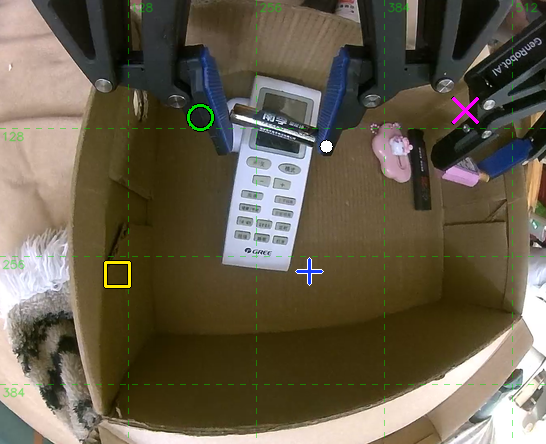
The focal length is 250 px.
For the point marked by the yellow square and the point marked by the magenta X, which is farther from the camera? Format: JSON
{"estimate": "point marked by the magenta X"}
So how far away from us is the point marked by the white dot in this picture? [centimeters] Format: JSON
{"estimate_cm": 10.5}
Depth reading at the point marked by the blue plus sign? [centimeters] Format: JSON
{"estimate_cm": 17.9}
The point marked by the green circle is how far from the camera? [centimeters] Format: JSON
{"estimate_cm": 8.2}
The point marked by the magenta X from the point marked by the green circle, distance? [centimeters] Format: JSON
{"estimate_cm": 21.1}
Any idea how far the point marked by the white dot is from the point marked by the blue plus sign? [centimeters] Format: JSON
{"estimate_cm": 10.1}
